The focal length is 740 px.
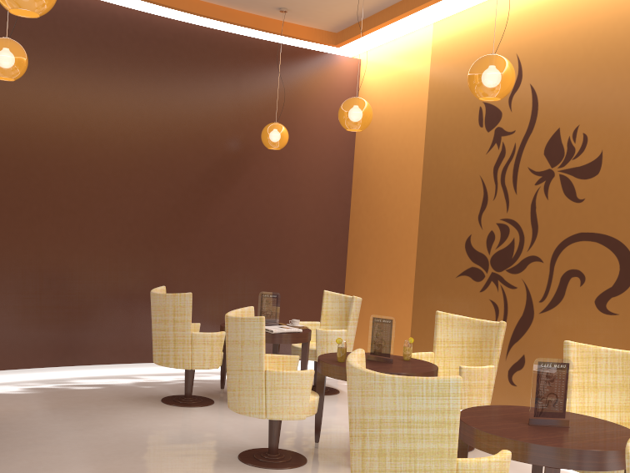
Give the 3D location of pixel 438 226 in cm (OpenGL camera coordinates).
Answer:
(124, 10, -742)

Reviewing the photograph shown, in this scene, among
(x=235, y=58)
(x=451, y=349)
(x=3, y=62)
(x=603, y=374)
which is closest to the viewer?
(x=603, y=374)

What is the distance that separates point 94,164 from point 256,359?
145 inches

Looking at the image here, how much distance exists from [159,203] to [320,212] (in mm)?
1996

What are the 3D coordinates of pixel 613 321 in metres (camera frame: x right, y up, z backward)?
(2.17, -0.62, -5.37)

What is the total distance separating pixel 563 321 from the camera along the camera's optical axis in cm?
581

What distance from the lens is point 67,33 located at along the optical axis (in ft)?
23.9

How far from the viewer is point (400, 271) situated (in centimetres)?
799

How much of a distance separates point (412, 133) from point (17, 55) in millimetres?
4225

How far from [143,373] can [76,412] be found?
1898 mm

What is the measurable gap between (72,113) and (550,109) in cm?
451

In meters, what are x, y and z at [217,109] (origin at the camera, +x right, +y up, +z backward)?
(-1.08, 1.41, -8.28)

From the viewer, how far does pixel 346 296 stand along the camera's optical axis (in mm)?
7826

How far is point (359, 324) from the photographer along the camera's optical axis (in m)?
8.70

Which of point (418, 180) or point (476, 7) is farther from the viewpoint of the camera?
point (418, 180)

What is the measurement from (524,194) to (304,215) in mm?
3150

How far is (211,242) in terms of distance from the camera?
27.2 ft

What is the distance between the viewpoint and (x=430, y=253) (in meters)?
7.51

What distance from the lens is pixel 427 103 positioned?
25.4 ft

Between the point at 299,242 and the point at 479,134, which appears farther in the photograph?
the point at 299,242

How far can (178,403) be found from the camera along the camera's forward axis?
649cm

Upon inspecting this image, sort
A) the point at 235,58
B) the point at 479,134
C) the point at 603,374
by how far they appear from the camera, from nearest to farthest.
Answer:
the point at 603,374, the point at 479,134, the point at 235,58

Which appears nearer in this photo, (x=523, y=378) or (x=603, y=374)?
(x=603, y=374)
